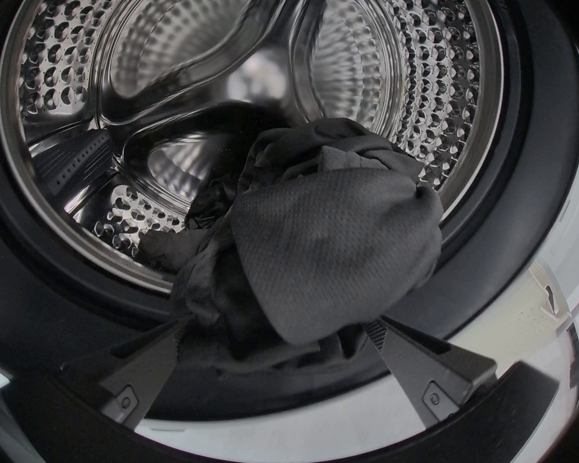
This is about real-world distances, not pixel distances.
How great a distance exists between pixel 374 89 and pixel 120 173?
46.2 centimetres

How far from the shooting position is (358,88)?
0.794 ft

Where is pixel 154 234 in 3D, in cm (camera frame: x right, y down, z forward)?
(-17.8, 0.5, 19.3)

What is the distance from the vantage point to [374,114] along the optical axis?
27.6 cm

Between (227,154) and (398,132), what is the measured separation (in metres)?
0.31

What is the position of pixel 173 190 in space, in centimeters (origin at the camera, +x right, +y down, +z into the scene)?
(-20.4, -7.4, 26.7)

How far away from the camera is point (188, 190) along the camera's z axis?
27.9cm

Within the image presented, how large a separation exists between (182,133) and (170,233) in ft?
0.48

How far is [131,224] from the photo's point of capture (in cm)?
18.9

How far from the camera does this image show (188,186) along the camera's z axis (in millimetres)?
276

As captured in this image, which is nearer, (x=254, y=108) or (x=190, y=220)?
(x=254, y=108)

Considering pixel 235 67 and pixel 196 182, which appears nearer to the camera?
pixel 235 67

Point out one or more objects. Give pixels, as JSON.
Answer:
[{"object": "steel drum", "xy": [176, 57]}]

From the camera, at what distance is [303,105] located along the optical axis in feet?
0.72

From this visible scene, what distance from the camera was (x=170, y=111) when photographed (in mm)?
173

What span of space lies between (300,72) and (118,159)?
0.30 m

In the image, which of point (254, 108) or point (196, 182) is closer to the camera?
point (254, 108)

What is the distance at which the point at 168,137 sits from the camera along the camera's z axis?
0.20 metres
